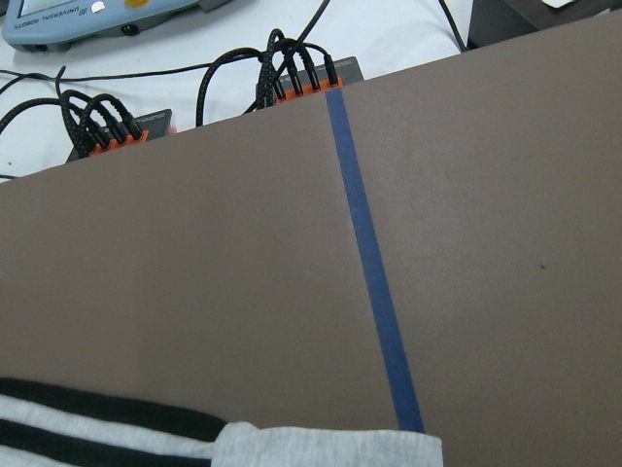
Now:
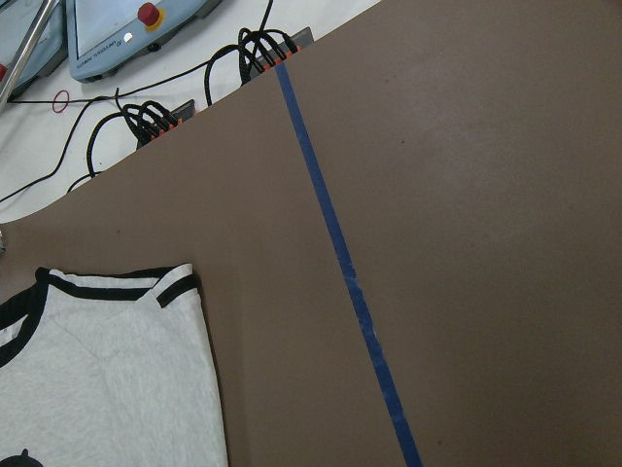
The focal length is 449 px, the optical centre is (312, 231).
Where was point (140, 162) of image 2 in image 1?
[67, 183]
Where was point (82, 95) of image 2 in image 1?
[11, 66]
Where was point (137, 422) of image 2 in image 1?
out of view
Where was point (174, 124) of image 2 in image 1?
[135, 136]
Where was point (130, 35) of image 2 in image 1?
[102, 5]
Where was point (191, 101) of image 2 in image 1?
[167, 112]
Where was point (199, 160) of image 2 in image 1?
[170, 204]
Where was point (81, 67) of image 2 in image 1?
[20, 29]
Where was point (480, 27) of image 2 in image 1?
out of view
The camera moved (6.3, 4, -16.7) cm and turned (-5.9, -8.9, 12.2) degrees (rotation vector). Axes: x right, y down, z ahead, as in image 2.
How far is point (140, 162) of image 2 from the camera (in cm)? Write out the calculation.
In image 1: (67, 183)
Lens distortion: small
Without the rotation = (67, 183) rotated by (5.9, 8.9, -12.2) degrees = (140, 184)
Parallax in y = 184 − 162 = 22 px
Pixels from centre = 184 − 231 = -47 px
Depth = (focal length × move down − pixels from centre × move ahead) ÷ parallax = (449 × 4 − (-47) × (-16.7)) ÷ 22 = (1796 − 784.9) ÷ 22 = 1011.1 ÷ 22 = 46.0 cm
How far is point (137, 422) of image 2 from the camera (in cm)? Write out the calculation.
In image 1: out of view, so can't triangulate
Estimated depth ≈ 38.1 cm
